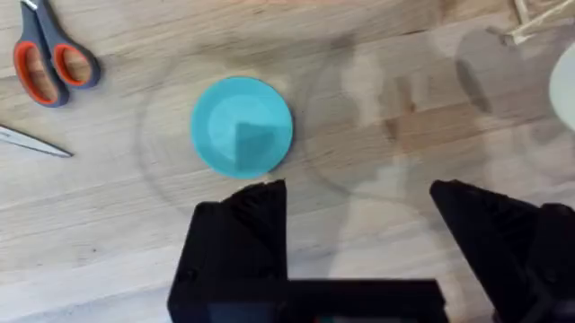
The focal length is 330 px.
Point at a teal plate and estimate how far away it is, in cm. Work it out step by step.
Location: (243, 126)
Edges: (191, 127), (292, 127)
Size in pixels = 292 - 191 = 101 px
Actual size ≈ 11.4 cm
Depth = focal length * actual size / size in pixels = 330 * 11.4 / 101 = 37.2 cm
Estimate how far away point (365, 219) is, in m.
0.41
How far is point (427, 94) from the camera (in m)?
0.39
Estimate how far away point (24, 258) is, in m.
0.39
